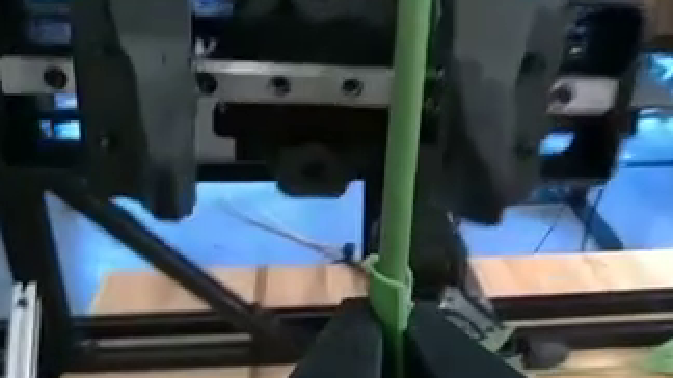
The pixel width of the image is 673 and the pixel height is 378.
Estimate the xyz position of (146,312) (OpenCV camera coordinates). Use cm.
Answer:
(-20.6, 13.4, 72.5)

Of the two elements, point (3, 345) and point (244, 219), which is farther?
point (244, 219)

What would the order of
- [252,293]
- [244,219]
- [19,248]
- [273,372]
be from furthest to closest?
[244,219]
[252,293]
[273,372]
[19,248]

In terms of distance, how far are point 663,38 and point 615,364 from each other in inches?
75.01

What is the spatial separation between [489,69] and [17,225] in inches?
21.18

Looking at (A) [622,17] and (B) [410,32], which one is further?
(A) [622,17]

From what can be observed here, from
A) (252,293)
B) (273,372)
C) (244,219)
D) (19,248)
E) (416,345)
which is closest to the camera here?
(416,345)

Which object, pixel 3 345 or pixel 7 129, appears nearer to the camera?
pixel 7 129

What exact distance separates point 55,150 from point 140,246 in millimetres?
431

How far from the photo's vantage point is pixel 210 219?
8.778ft

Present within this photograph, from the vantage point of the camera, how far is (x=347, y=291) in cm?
78.3

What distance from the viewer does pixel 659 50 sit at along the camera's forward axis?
227.0 centimetres

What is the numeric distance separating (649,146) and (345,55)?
3.564 m

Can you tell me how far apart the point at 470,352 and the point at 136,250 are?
22.15 inches

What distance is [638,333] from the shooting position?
0.696 m

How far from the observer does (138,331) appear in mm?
700

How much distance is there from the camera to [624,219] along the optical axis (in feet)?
8.956

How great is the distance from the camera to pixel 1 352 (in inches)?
26.41

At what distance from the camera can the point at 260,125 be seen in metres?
0.195

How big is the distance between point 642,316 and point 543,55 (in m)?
0.645

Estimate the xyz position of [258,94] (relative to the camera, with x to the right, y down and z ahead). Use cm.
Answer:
(-2.1, -2.5, 18.3)

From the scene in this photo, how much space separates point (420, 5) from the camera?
0.092 m

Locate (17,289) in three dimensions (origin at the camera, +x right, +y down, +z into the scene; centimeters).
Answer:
(-29.1, 9.2, 60.8)
